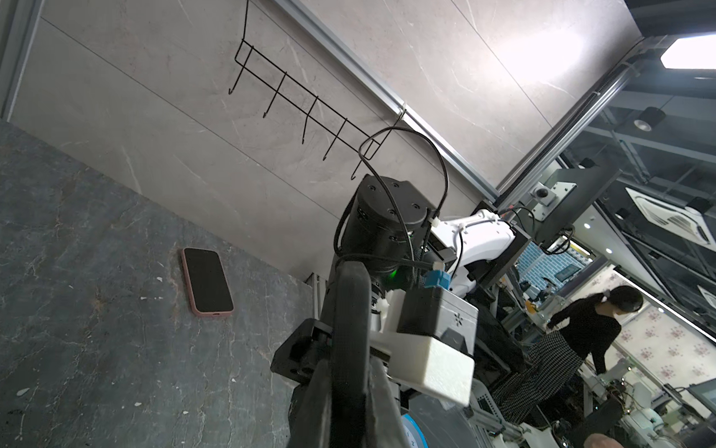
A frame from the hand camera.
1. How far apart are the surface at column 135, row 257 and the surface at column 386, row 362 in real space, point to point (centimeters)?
Straight line: 51.5 cm.
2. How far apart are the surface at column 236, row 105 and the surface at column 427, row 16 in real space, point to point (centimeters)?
Straight line: 43.8 cm.
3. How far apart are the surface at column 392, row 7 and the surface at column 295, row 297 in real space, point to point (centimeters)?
Straight line: 62.7 cm.
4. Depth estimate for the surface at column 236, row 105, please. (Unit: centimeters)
59.9 cm from the camera.
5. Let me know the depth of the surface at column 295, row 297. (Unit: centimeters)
The camera is 68.5 cm from the surface at column 295, row 297.
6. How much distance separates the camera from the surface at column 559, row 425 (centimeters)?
It's 88.8 cm away.
